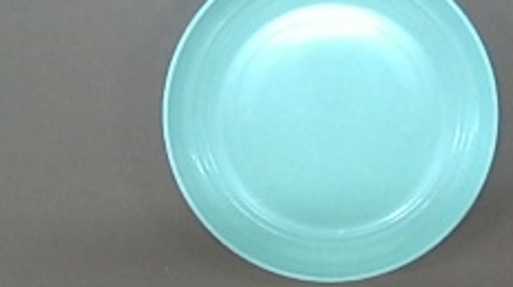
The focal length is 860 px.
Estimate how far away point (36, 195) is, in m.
0.54
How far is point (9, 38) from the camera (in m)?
0.52
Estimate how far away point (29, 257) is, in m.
0.55
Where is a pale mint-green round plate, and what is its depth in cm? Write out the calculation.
Position in the image: (330, 113)
Edge pixels: (164, 115), (496, 115)
Span in the image = 496 - 164 = 332 px
Actual span ~ 19.6 cm
Distance from the camera = focal length * actual span / span in the image = 860 * 19.6 / 332 = 50.8 cm
